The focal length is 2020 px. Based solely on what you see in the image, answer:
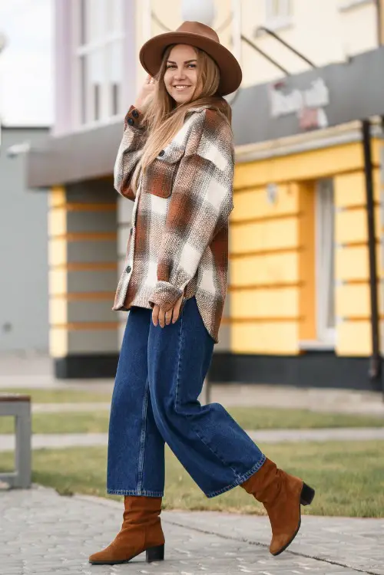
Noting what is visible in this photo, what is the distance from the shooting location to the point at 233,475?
7.01m

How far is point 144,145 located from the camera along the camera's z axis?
7.51 metres

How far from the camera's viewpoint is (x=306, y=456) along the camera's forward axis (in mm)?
12856

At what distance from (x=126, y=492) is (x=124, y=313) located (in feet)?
81.8

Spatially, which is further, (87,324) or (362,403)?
(87,324)

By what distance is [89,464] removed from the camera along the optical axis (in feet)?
41.2

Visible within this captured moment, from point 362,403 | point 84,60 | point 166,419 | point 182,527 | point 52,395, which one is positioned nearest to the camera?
point 166,419

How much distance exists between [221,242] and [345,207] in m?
16.4

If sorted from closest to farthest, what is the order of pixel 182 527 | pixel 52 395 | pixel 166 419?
pixel 166 419, pixel 182 527, pixel 52 395

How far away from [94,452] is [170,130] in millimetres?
6669

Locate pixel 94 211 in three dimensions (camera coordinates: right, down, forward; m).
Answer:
(-1.54, -1.21, 32.14)

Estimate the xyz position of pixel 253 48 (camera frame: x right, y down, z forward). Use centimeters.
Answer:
(77, -297, 2508)

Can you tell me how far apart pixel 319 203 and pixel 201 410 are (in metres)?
18.3

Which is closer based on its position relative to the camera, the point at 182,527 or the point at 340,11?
the point at 182,527

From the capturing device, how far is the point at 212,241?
723 centimetres

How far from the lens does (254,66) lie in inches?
1023

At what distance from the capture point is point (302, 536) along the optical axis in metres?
8.04

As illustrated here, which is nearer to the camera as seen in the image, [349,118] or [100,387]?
[349,118]

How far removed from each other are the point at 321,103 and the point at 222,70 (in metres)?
15.4

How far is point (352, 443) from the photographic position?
46.6 feet

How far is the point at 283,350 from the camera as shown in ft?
83.9

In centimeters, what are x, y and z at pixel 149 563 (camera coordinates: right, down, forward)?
(-15, 98, 722)

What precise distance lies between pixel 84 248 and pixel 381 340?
10351 mm
